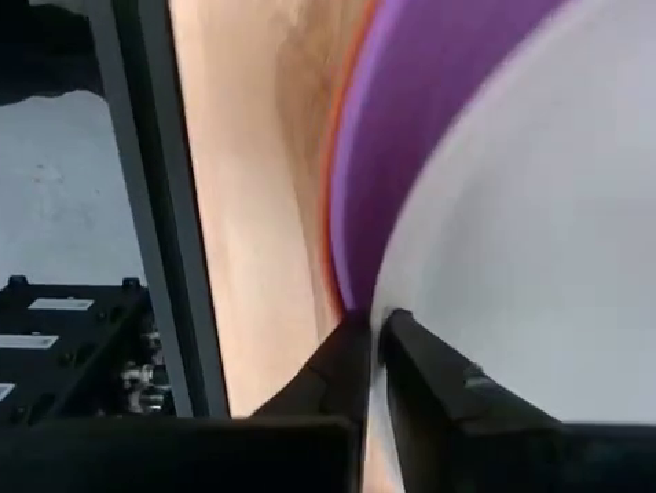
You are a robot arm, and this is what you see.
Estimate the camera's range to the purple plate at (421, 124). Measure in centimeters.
around 9.6 centimeters
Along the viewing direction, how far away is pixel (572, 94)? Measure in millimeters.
around 101 millimeters
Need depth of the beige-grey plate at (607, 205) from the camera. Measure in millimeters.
around 113 millimeters
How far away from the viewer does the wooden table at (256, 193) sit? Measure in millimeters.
around 120 millimeters
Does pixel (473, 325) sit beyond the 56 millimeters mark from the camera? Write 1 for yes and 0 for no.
1
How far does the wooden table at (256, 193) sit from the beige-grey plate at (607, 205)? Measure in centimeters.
around 9.2 centimeters
